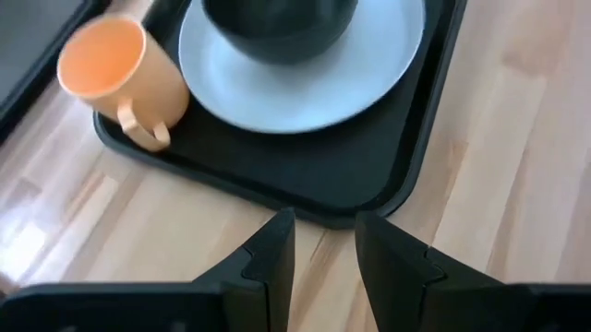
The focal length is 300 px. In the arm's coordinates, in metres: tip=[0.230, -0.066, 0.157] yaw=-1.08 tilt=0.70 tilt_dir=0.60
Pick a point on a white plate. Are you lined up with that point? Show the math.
White plate: at (271, 100)
Where the gripper would land if lowered straight down: (327, 253)
Gap right in the image ≈ -0.052 m
Gap up in the image ≈ 0.155 m
Image right, in the arm's axes = (cos(yaw), sin(yaw)) = (cos(-1.08), sin(-1.08)) = (0.471, -0.882)
Image up, in the arm's axes = (-sin(yaw), cos(yaw)) = (0.882, 0.471)
Move = gap right × image right + gap up × image up = -0.052 × (0.471, -0.882) + 0.155 × (0.882, 0.471) = (0.112, 0.119) m
Goal = tip + move = (0.230, -0.066) + (0.112, 0.119) = (0.342, 0.053) m
Distance to move = √(0.112² + 0.119²) = 0.163 m
Lined up (within 0.02 m)? 0.163 ≥ 0.02, so no
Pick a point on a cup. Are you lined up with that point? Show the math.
Cup: at (117, 70)
Where the gripper would land if lowered straight down: (327, 253)
Gap right in the image ≈ -0.198 m
Gap up in the image ≈ 0.172 m
Image right, in the arm's axes = (cos(yaw), sin(yaw)) = (cos(-1.08), sin(-1.08)) = (0.471, -0.882)
Image up, in the arm's axes = (-sin(yaw), cos(yaw)) = (0.882, 0.471)
Move = gap right × image right + gap up × image up = -0.198 × (0.471, -0.882) + 0.172 × (0.882, 0.471) = (0.058, 0.256) m
Goal = tip + move = (0.230, -0.066) + (0.058, 0.256) = (0.288, 0.190) m
Distance to move = √(0.058² + 0.256²) = 0.262 m
Lined up (within 0.02 m)? 0.262 ≥ 0.02, so no
